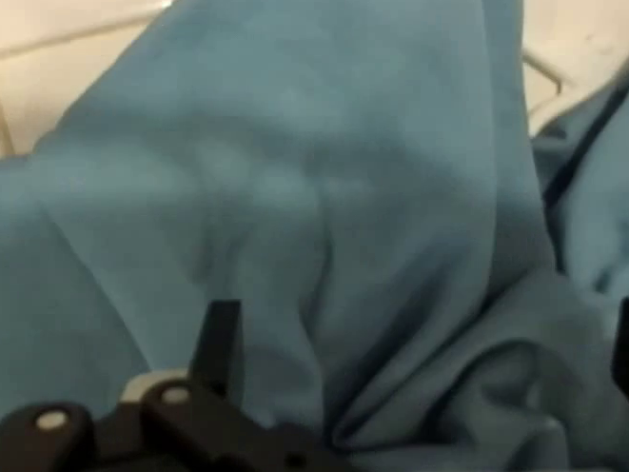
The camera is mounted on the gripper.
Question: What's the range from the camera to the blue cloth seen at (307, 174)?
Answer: approx. 196 mm

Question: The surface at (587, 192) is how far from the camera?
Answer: approx. 209 mm

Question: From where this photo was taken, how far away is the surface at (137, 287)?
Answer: approx. 192 mm

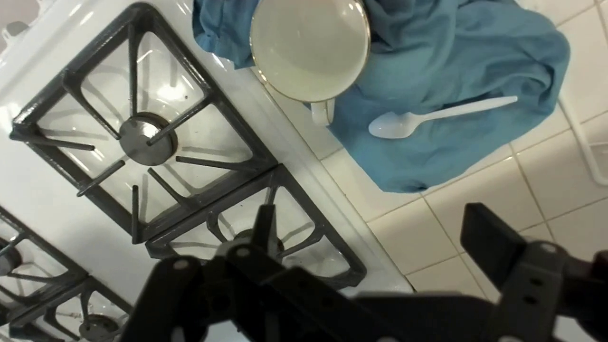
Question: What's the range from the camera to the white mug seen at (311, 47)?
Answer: approx. 267 mm

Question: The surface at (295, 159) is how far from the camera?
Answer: approx. 437 mm

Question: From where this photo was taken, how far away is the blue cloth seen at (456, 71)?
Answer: approx. 347 mm

